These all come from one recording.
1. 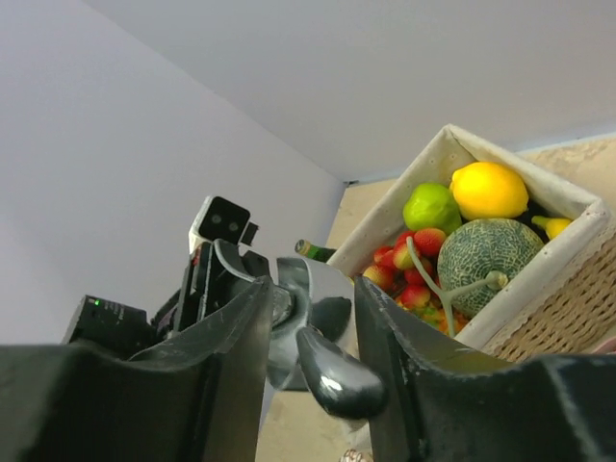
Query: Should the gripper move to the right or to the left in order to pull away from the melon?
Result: Left
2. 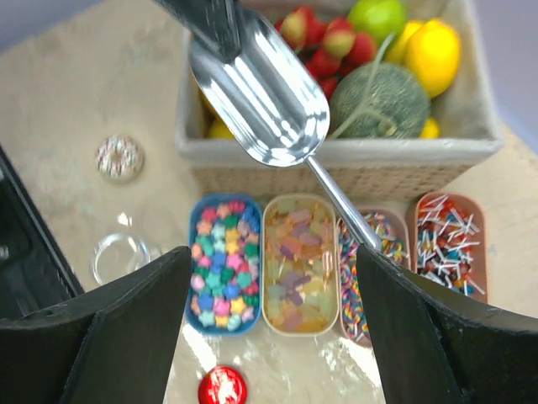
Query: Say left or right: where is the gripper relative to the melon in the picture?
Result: Left
